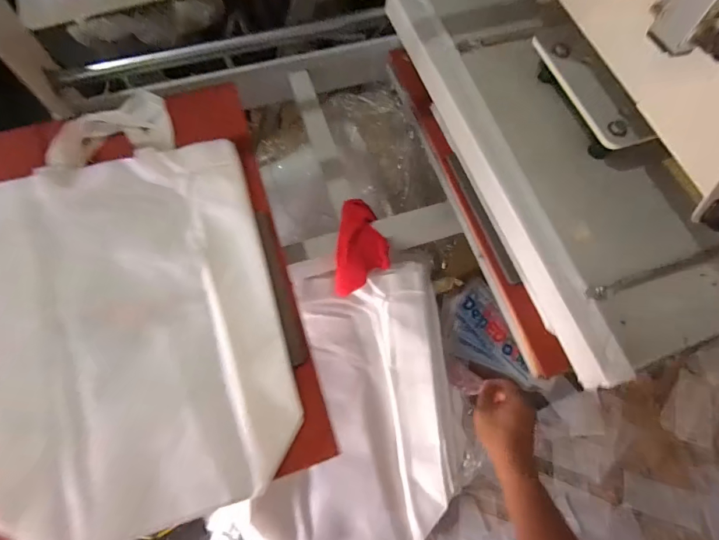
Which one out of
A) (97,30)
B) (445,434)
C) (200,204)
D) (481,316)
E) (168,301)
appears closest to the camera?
(168,301)

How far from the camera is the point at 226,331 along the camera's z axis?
473 mm

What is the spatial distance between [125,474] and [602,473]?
1439 mm

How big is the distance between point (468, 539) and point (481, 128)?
1.254 metres

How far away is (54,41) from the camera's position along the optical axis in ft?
4.146

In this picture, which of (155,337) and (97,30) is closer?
(155,337)

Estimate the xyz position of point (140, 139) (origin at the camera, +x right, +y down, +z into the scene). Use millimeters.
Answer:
(-337, -201, 586)

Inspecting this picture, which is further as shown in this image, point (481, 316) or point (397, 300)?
point (481, 316)

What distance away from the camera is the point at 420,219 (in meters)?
0.720

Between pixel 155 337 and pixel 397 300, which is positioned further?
pixel 397 300

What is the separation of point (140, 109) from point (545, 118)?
0.625m

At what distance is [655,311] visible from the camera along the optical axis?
1.303 feet

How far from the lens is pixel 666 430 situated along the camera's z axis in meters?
1.328

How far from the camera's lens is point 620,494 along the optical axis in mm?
1251

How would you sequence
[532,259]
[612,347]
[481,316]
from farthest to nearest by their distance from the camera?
[481,316] > [532,259] > [612,347]

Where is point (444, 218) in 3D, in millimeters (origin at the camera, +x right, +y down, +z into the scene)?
(157, -95, 704)

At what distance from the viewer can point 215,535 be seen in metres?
0.754

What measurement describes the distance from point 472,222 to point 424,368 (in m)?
0.280

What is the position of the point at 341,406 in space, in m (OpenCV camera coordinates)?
(-0.032, 0.246, 0.690)

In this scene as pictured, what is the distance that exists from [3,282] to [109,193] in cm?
16.8

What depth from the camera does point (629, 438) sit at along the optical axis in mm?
1349

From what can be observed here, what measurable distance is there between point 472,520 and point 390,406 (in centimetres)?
80.6

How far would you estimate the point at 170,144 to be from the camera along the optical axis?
60.8 centimetres
